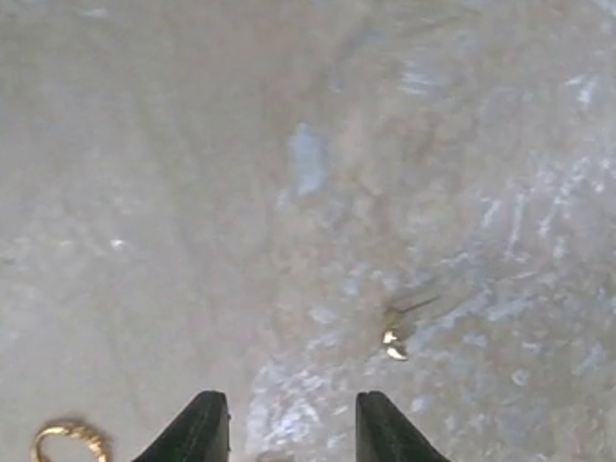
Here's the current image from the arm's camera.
- camera to the spot at (154, 54) distance pls
[a] 5.6 centimetres
[b] 33.1 centimetres
[c] 18.2 centimetres
[d] 10.1 centimetres
- c
- Between the spot at (237, 360) and the spot at (220, 444), which is nearer the lens?
[a] the spot at (220, 444)
[b] the spot at (237, 360)
- a
- Please estimate how far the spot at (409, 378) lies from the spot at (220, 444).
[a] 17.7 centimetres
[b] 8.8 centimetres
- b
- Camera-to-spot at (409, 378) range?
[a] 11.2 centimetres
[b] 36.5 centimetres
[c] 20.2 centimetres
- c
- how far between the spot at (332, 395) and the spot at (470, 167)
[a] 14.2 centimetres
[b] 3.2 centimetres
[c] 6.7 centimetres
[d] 29.9 centimetres
- c
- Distance between the spot at (154, 54) and the spot at (237, 360) please
[a] 16.9 centimetres
[b] 37.1 centimetres
[c] 7.7 centimetres
- c
- Is the gap between the camera and the spot at (470, 167) smaller than 30 centimetres?
[a] No
[b] Yes
- b
